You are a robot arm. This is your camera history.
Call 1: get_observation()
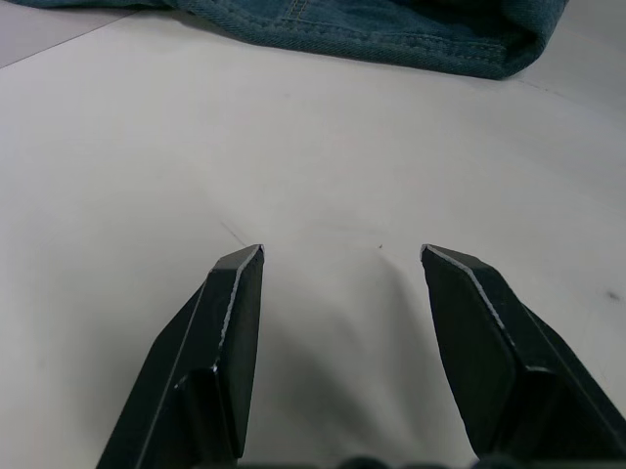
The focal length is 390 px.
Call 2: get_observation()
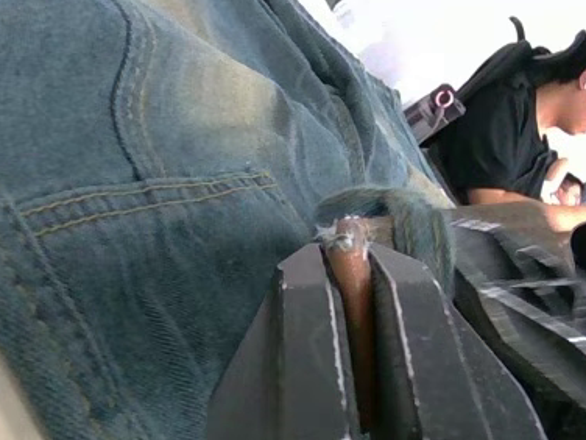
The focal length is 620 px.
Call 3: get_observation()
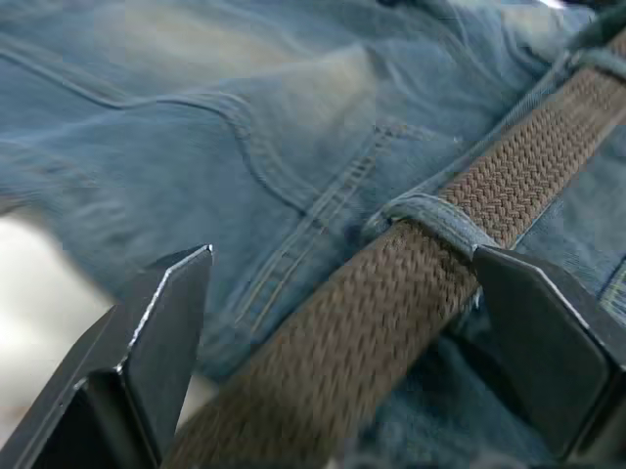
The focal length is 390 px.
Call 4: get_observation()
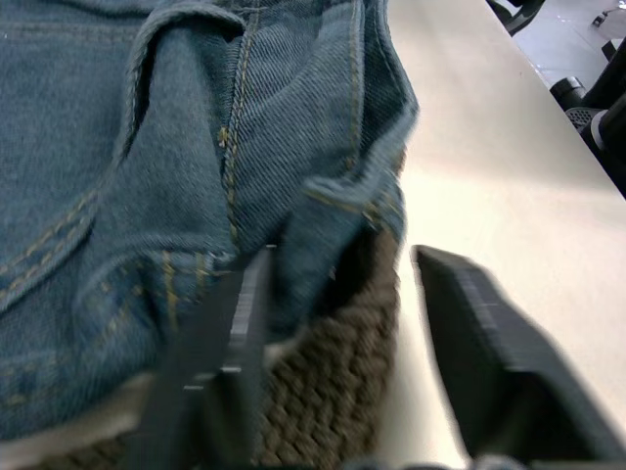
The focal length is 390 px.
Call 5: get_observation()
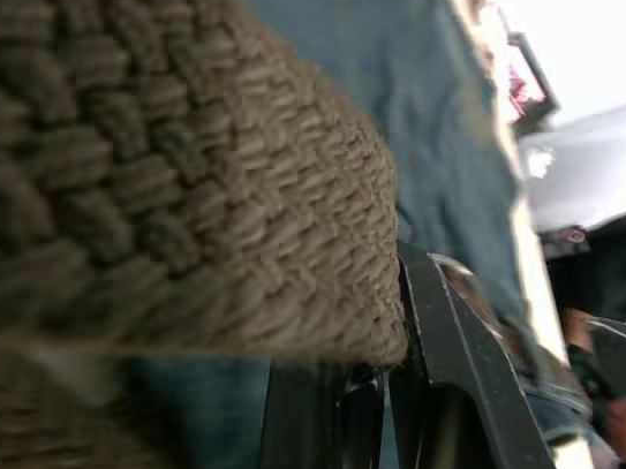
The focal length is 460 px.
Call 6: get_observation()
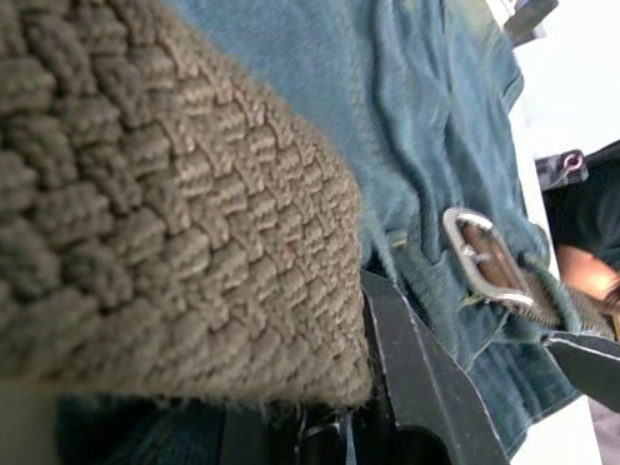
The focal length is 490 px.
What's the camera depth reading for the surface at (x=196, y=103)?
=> The surface at (x=196, y=103) sits about 5.6 cm away.
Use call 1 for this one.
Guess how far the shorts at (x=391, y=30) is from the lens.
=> Approximately 19.5 cm.
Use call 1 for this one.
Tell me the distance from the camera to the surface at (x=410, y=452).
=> About 9.3 cm.
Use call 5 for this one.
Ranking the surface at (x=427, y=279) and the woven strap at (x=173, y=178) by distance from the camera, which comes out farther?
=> The surface at (x=427, y=279) is the more distant one.
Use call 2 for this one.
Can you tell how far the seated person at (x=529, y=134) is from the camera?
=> Depth: 127.3 cm.
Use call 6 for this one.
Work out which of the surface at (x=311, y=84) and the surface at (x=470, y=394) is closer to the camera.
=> Looks like the surface at (x=470, y=394).
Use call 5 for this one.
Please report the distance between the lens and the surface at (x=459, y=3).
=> 55.8 cm, roughly.
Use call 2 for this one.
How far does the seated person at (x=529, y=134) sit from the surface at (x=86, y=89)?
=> ~124.6 cm
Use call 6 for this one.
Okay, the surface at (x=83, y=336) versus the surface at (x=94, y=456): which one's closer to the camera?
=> That's the surface at (x=83, y=336).
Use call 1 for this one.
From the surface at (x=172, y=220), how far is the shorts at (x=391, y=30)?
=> 14.7 cm
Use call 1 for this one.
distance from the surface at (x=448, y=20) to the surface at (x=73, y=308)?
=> Approximately 21.7 cm.
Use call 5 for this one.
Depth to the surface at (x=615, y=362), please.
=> The depth is 19.7 cm.
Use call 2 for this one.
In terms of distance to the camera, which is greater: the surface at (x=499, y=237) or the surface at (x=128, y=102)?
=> The surface at (x=128, y=102), I'd say.
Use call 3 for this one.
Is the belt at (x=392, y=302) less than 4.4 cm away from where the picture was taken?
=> Nope
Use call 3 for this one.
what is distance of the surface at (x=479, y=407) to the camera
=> Maybe 10.3 cm.
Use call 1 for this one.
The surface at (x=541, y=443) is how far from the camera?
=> Looks like 6.0 cm.
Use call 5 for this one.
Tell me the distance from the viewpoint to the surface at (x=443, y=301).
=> Its depth is about 6.9 cm.
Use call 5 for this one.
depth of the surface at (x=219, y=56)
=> 5.4 cm, roughly.
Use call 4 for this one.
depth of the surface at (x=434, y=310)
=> The surface at (x=434, y=310) sits about 8.1 cm away.
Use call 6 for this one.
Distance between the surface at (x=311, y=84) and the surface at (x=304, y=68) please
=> Roughly 0.5 cm.
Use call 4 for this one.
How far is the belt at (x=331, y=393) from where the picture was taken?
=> The belt at (x=331, y=393) sits about 8.3 cm away.
